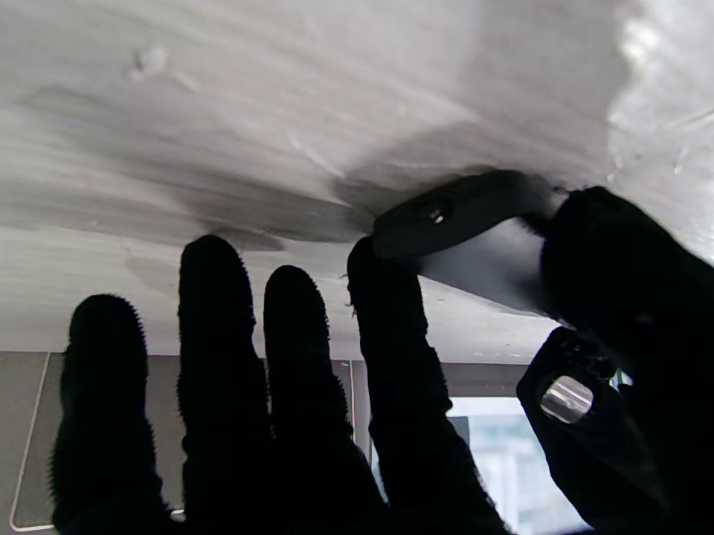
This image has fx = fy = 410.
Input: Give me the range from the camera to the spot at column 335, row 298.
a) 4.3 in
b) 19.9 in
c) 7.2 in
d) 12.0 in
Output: c) 7.2 in
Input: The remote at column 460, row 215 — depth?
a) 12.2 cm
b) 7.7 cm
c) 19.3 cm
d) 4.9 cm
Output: b) 7.7 cm
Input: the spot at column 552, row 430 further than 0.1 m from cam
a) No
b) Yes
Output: b) Yes
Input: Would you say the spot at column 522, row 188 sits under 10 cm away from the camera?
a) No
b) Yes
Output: b) Yes
